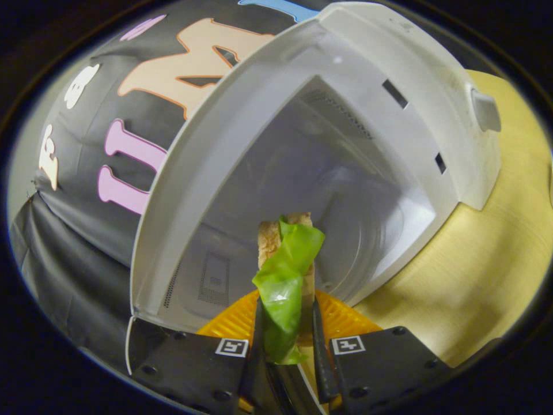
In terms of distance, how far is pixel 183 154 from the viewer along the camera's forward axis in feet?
0.263

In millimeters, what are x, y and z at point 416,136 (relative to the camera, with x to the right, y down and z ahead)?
(99, -59, 95)

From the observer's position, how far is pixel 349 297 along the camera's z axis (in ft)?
0.614

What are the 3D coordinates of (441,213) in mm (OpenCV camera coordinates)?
(180, 6, 143)

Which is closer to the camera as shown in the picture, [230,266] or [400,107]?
[400,107]

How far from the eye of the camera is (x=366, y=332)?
0.214 feet

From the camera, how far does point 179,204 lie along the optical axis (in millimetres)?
94

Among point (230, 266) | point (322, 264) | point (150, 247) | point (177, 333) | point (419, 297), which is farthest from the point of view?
point (230, 266)

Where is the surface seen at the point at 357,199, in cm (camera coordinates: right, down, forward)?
(11.6, -1.3, 25.0)

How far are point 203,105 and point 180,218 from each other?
7.1 cm

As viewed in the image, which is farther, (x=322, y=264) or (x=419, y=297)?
(x=322, y=264)

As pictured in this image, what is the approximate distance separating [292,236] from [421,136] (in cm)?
12.6

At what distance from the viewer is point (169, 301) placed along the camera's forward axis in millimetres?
160

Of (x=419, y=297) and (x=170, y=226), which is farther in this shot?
(x=419, y=297)

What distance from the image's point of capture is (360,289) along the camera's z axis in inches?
7.12

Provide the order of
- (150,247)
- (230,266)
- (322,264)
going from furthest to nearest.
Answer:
(230,266)
(322,264)
(150,247)

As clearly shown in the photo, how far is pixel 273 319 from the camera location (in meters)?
0.092

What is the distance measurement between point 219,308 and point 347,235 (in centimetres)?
20.8

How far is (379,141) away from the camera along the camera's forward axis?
11.5 cm

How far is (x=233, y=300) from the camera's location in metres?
0.244

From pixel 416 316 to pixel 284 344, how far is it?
165mm

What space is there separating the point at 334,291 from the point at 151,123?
552mm

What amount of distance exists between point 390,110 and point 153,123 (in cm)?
49.5
